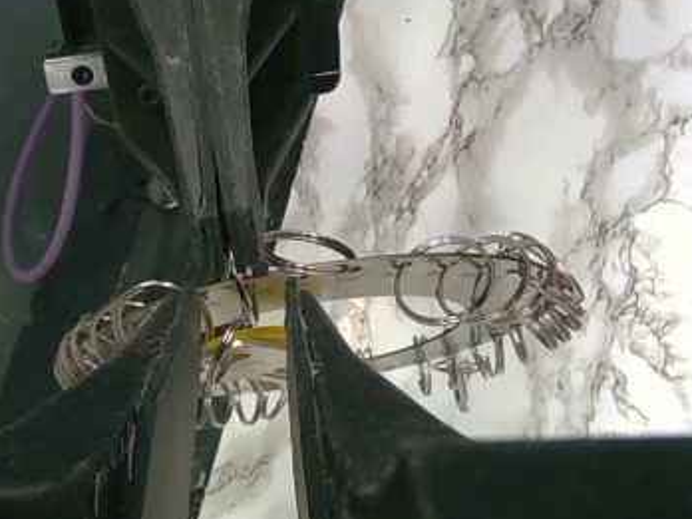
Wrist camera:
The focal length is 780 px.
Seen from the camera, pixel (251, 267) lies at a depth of 15.2 cm.
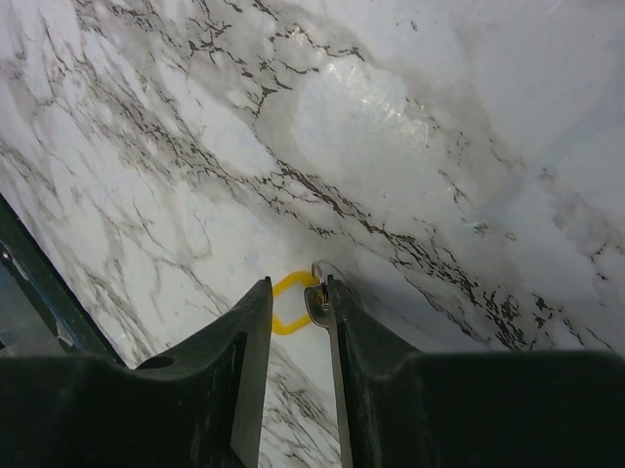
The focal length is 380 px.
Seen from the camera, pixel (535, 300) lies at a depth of 11.0 cm.
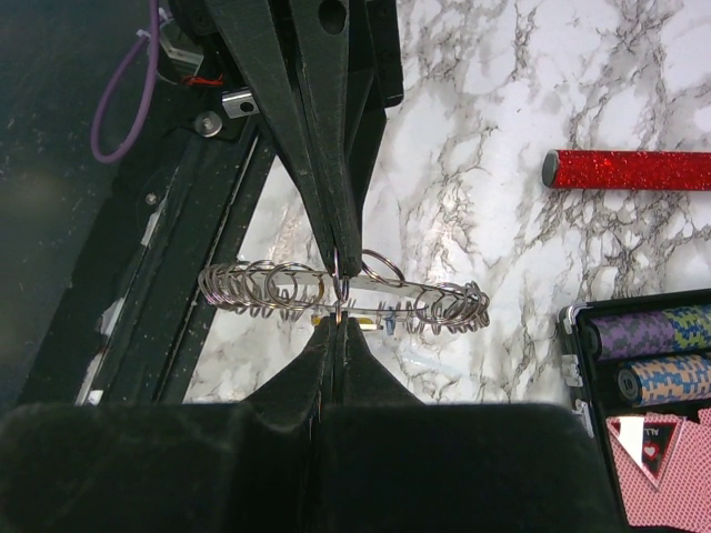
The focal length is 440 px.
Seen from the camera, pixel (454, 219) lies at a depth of 45.5 cm.
